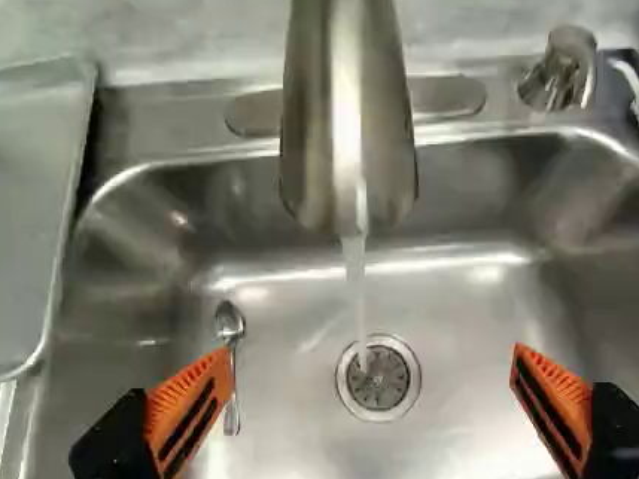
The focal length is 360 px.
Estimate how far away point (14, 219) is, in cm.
31.7
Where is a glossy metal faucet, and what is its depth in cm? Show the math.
Pixel: (349, 168)
Edge pixels: (285, 67), (404, 67)
Apparent size = 404 − 285 = 119 px
Physical size ≈ 4.0 cm
Depth = focal length × physical size ÷ apparent size = 360 × 4.0 ÷ 119 = 12.1 cm
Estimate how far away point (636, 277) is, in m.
0.347
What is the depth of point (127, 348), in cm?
35.4
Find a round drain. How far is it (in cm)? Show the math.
Pixel: (382, 391)
Edge pixels: (377, 335), (377, 421)
Apparent size = 421 − 335 = 86 px
Physical size ≈ 11.2 cm
Depth = focal length × physical size ÷ apparent size = 360 × 11.2 ÷ 86 = 46.9 cm
